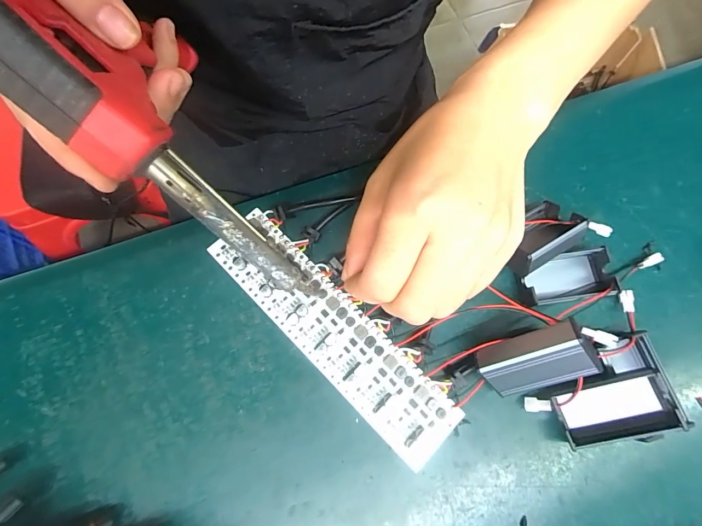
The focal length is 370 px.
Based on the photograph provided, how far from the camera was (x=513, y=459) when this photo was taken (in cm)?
20.3

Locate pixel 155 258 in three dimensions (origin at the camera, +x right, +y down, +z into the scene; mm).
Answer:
(-122, -3, 230)

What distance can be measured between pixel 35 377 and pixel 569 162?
35.9 cm

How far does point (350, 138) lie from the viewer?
35.3 cm

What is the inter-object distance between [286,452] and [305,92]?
259 millimetres

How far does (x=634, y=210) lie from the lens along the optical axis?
0.240 meters

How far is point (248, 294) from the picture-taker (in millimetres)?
222

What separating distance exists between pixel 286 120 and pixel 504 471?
0.316m

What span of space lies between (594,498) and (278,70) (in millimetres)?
332

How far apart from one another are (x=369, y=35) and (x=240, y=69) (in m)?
0.093

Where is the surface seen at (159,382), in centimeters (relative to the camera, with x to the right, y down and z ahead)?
(-11.1, 6.9, 21.2)

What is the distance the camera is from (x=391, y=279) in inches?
6.39

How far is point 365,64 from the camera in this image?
298 millimetres

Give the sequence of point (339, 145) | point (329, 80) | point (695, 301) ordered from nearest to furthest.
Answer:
point (695, 301), point (329, 80), point (339, 145)

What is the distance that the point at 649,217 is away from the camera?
23.9cm

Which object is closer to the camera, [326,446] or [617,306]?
[326,446]

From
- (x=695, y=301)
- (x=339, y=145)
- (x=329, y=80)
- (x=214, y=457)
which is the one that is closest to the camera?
(x=214, y=457)

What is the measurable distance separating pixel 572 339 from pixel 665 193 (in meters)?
0.153

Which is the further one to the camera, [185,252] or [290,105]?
[290,105]

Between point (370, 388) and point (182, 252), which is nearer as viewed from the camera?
point (370, 388)

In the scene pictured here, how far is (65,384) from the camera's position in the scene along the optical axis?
210mm

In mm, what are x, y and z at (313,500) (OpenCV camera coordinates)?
(-20, 128, 198)

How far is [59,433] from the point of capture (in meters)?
0.203
